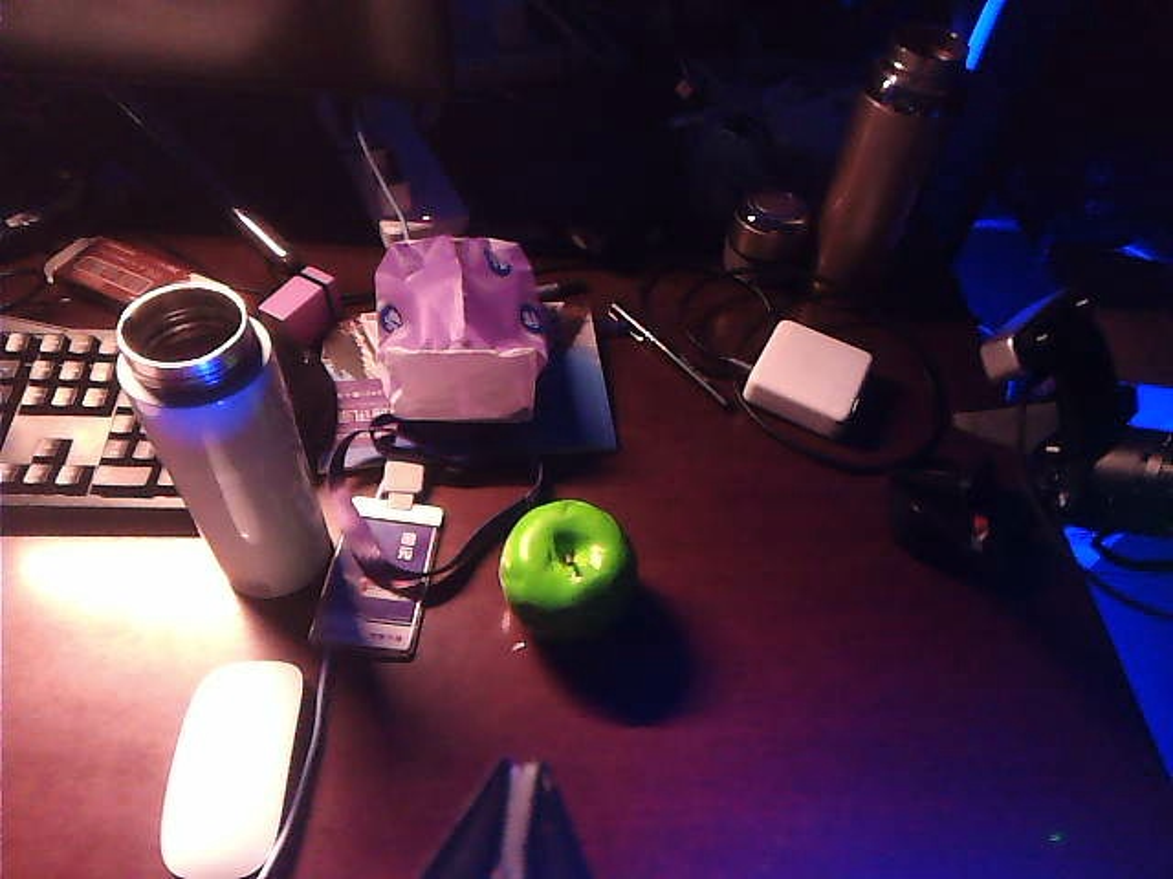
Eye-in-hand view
### To pick up the glossy round green apple at x=570, y=563, how wide is it across in cm?
7.6 centimeters

### What depth would a depth sensor at the camera report for the uncapped white thermos at x=222, y=442 in cm?
39.7 centimeters

### Which one's nearer, the keyboard at x=65, y=431 or the glossy round green apple at x=570, y=563?
The glossy round green apple

### What is the direct line distance between the white mouse at x=230, y=766 and the keyboard at x=65, y=431 in cm?
26.0 centimeters

